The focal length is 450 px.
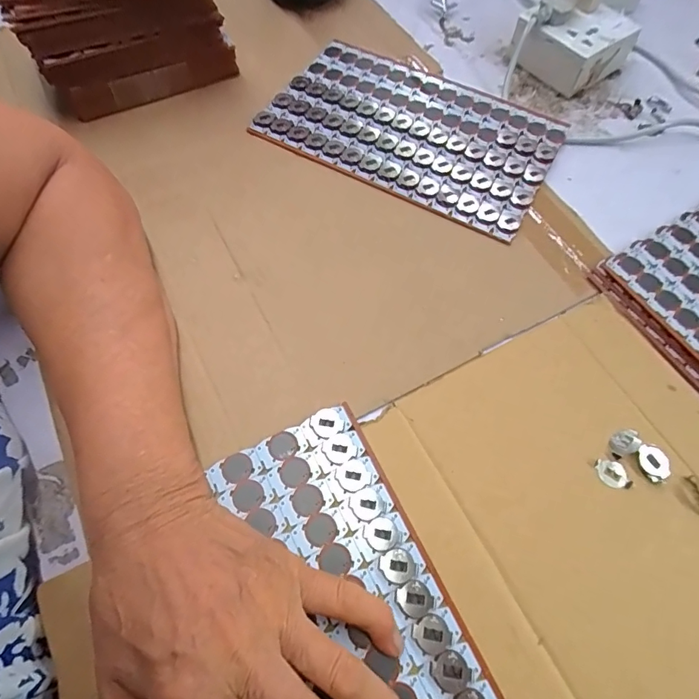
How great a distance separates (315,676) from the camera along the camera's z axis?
0.195 m

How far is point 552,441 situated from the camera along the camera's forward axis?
0.942ft

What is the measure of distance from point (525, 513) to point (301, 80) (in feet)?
1.367

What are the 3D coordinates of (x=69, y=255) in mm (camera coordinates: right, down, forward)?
(-163, -55, 263)

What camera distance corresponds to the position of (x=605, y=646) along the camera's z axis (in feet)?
0.790

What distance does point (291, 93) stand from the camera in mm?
423

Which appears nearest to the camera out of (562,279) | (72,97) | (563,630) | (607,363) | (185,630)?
(185,630)

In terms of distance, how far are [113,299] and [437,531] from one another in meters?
0.231

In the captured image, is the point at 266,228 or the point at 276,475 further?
the point at 266,228

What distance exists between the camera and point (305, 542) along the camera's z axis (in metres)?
0.256

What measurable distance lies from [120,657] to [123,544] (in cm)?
4.5

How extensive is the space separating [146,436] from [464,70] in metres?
0.454

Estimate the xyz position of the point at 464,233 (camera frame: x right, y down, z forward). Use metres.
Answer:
(0.093, -0.093, 0.363)

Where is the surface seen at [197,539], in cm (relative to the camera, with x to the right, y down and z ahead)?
(-7.4, 9.3, 22.1)

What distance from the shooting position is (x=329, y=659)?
0.198 metres

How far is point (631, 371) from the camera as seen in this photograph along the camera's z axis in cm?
30.8

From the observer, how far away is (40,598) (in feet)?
0.796

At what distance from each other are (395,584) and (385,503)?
4.2 cm

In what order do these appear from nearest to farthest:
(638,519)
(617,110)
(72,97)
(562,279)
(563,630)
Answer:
(563,630) → (638,519) → (562,279) → (72,97) → (617,110)

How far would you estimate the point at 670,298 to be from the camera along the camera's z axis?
13.05 inches

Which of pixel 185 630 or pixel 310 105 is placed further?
pixel 310 105

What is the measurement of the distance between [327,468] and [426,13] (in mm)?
533

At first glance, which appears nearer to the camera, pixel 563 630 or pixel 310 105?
pixel 563 630
